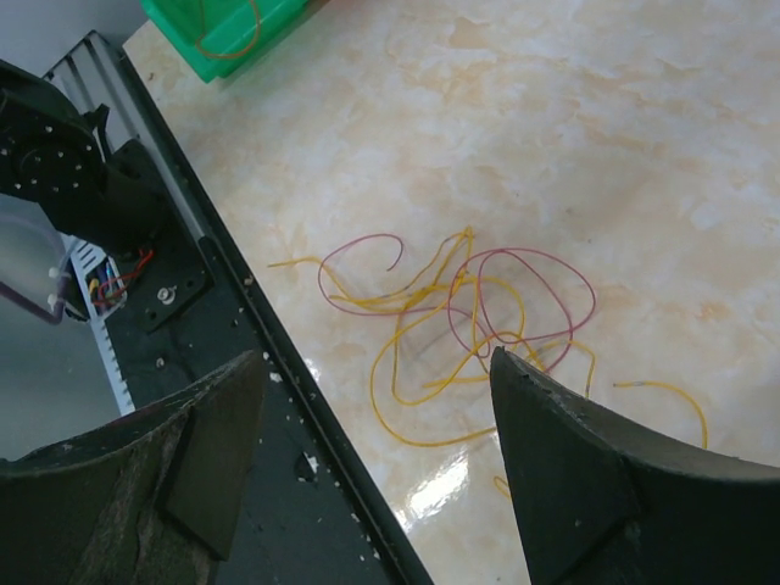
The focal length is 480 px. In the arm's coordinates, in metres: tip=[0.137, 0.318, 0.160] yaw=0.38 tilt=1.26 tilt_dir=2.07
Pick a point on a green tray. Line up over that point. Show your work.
Green tray: at (232, 29)
Where the gripper would land: (469, 416)
Offset right in the image: about -0.171 m
Offset up in the image: about 0.319 m
Image right, in the arm's axes = (cos(yaw), sin(yaw)) = (cos(0.38), sin(0.38)) = (0.929, 0.371)
Image up, in the arm's axes = (-sin(yaw), cos(yaw)) = (-0.371, 0.929)
Move = offset right * image right + offset up * image up = -0.171 * (0.929, 0.371) + 0.319 * (-0.371, 0.929) = (-0.277, 0.233) m
Target = tip + move = (0.137, 0.318) + (-0.277, 0.233) = (-0.140, 0.551) m
Length of the move = sqrt((-0.277)^2 + 0.233^2) = 0.362 m
Lined up to begin with (within 0.02 m)? 0.362 >= 0.02, so no
